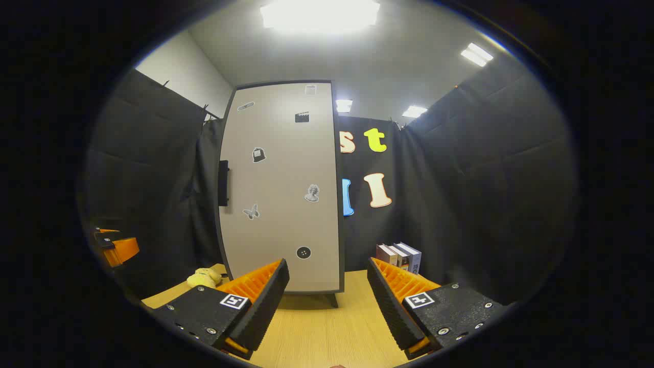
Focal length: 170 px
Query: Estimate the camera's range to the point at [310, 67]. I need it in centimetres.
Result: about 184.3 centimetres
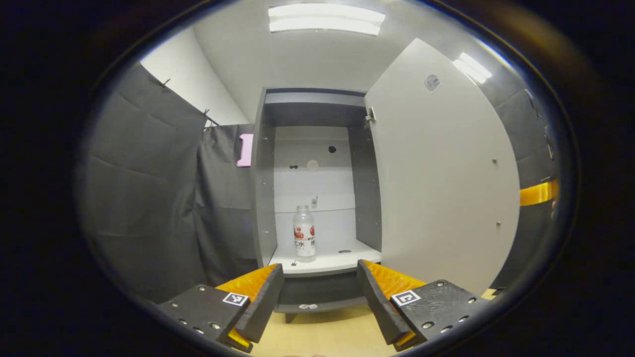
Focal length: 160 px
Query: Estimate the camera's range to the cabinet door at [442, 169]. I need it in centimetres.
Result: about 23.4 centimetres
